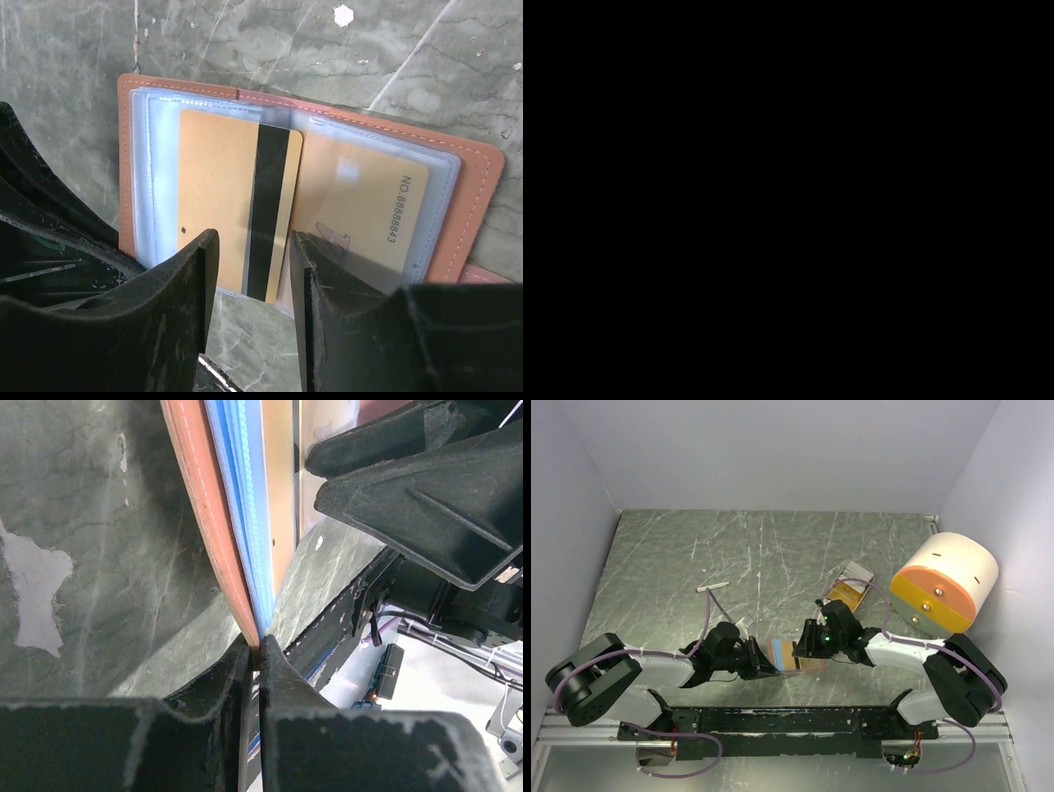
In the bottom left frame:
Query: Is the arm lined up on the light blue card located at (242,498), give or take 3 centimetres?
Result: No
